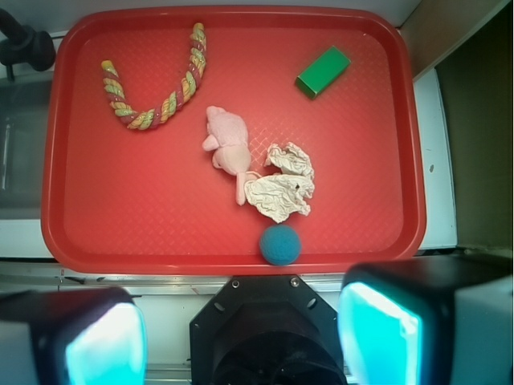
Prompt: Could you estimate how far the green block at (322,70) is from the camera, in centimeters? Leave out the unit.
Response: 29.8

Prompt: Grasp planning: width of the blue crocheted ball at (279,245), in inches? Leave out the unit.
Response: 1.6

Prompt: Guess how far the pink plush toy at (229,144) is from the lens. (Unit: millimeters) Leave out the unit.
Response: 273

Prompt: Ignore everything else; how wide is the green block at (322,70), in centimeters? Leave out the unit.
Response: 3.2

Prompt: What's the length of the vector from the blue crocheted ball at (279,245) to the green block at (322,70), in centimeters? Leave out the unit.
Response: 20.3

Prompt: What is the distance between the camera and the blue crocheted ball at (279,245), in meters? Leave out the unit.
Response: 0.260

